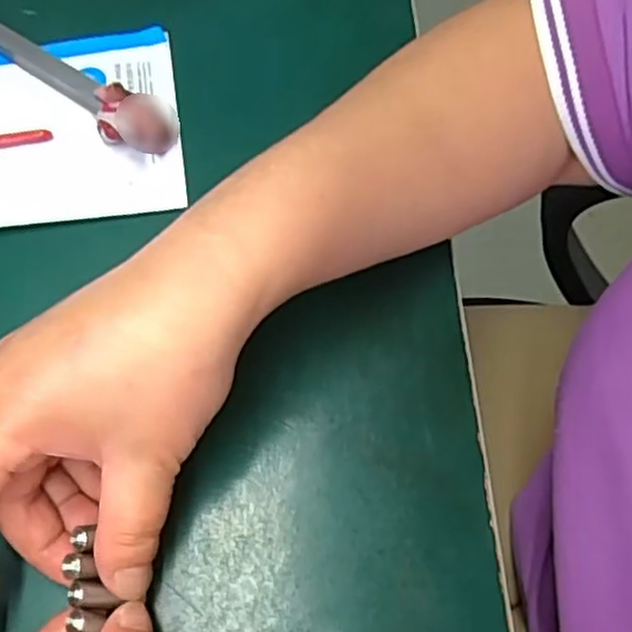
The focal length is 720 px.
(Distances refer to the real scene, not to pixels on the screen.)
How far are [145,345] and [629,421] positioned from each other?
0.537ft

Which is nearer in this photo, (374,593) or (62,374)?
(62,374)

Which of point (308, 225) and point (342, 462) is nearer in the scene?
point (308, 225)

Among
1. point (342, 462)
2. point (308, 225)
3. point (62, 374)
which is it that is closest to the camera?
point (62, 374)

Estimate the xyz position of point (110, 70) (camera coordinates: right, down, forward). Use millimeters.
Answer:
(-101, -117, 353)

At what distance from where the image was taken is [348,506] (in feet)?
0.857

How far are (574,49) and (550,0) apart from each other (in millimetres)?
26

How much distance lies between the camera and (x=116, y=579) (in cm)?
22.3

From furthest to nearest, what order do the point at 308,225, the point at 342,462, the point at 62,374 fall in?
the point at 342,462, the point at 308,225, the point at 62,374

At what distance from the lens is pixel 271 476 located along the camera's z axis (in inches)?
10.43

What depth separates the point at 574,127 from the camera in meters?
0.298

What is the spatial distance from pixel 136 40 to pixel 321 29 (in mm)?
91

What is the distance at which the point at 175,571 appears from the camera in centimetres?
24.8

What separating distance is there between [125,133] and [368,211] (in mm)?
132

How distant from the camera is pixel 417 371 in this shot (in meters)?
0.286

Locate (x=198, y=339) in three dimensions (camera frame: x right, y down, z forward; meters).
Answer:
(-0.036, 0.008, 0.215)

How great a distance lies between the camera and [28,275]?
30.0 centimetres

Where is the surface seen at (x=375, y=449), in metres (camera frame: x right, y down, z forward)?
(0.022, 0.052, 0.272)

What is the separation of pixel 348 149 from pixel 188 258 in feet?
0.229

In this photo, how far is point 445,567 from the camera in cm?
25.3

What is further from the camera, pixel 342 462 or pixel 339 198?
pixel 342 462

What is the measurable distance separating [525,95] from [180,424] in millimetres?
179

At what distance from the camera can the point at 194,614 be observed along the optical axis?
24.2 centimetres
